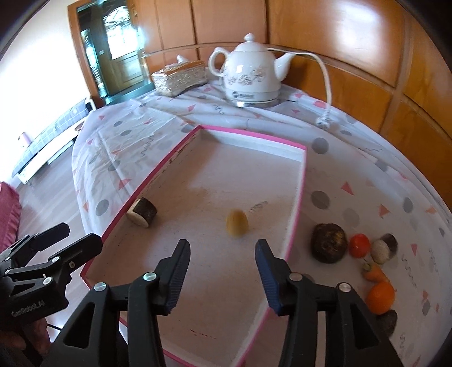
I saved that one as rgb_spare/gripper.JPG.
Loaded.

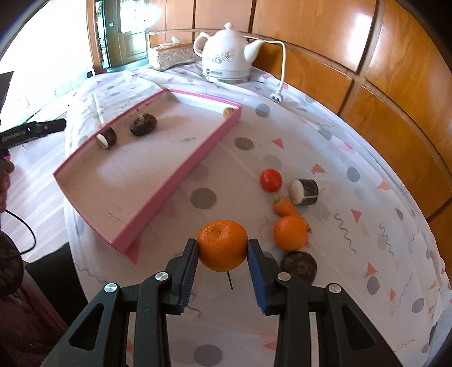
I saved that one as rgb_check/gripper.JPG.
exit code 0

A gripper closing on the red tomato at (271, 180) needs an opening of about 2.9 cm.
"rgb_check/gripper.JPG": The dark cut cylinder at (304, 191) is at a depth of 19.3 cm.
